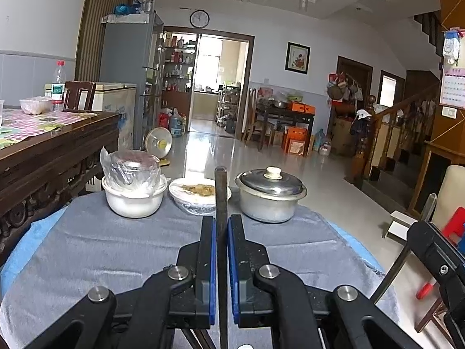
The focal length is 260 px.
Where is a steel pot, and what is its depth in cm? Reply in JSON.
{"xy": [272, 193], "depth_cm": 68.7}
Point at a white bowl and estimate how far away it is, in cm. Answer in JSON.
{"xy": [127, 206], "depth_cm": 61.9}
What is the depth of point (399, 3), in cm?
281.9
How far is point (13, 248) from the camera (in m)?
0.399
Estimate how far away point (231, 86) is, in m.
5.039
